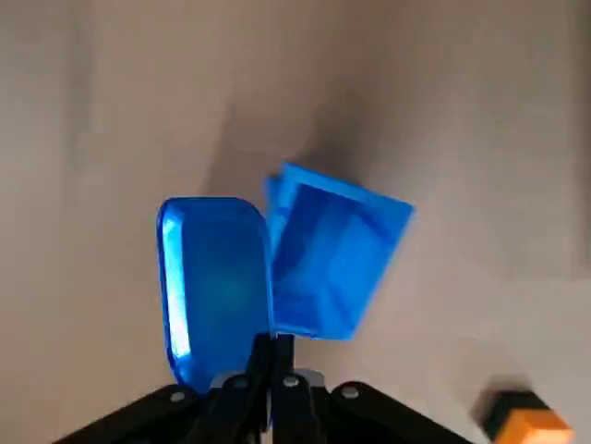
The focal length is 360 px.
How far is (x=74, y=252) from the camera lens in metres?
0.344

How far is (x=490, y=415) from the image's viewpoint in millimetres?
522

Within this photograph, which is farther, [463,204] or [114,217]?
[463,204]

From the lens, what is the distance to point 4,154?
304mm

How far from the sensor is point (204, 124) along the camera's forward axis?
0.318 metres

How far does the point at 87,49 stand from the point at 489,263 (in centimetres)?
45.8

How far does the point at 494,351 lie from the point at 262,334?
0.446m

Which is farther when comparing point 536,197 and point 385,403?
point 536,197

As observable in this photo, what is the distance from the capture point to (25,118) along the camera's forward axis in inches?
11.66

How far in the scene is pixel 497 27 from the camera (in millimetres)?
321

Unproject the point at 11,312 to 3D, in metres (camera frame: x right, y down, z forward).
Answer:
(-0.287, 0.089, 0.358)

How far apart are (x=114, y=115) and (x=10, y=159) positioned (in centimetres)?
9.8

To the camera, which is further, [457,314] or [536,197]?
[457,314]

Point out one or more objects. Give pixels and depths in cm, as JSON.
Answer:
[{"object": "small blue tray", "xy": [217, 288], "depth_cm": 15.6}]

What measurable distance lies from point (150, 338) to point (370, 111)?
0.331 meters

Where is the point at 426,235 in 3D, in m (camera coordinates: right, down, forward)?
(0.142, 0.013, 0.393)

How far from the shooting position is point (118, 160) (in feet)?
1.046

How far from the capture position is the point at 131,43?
0.287m
